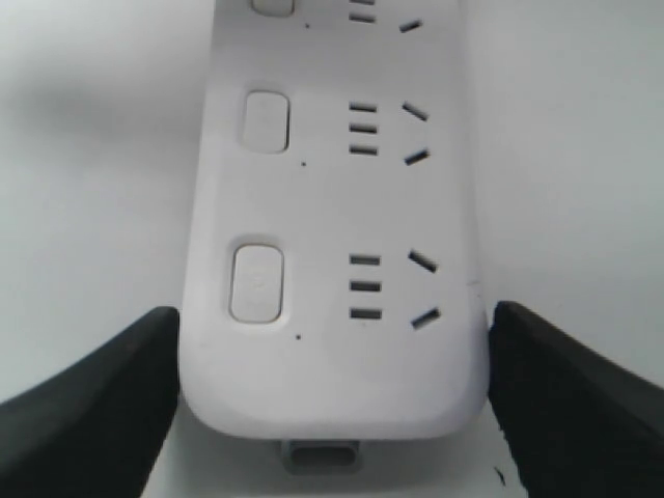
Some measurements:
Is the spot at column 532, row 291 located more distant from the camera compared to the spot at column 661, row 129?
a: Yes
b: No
b
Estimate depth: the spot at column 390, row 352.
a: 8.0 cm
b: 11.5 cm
b
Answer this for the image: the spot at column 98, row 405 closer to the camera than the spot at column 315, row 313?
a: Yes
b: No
a
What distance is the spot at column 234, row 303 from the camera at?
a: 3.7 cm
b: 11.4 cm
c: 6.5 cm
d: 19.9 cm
b
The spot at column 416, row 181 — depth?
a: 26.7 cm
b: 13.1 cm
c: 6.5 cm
b
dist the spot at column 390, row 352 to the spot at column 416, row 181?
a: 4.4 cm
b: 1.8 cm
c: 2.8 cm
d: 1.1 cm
a
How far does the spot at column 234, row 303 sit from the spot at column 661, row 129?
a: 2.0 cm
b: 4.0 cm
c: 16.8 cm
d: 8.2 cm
c
